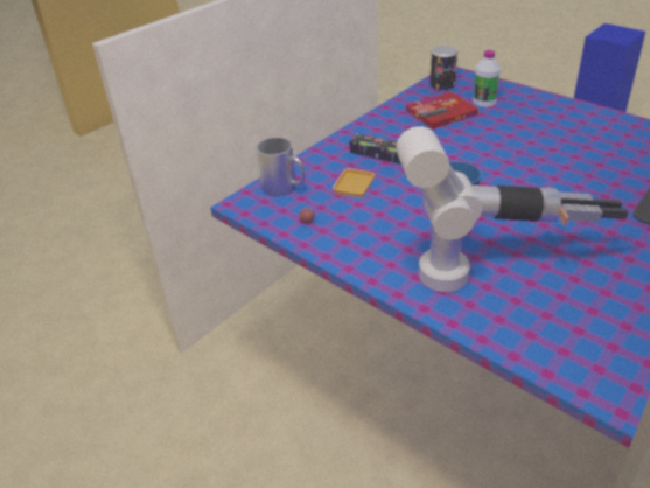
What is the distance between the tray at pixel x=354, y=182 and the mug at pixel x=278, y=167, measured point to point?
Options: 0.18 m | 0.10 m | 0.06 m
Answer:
0.18 m
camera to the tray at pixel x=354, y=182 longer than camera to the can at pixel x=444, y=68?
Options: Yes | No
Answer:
No
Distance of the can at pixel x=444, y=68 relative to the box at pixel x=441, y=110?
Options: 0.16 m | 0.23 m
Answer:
0.16 m
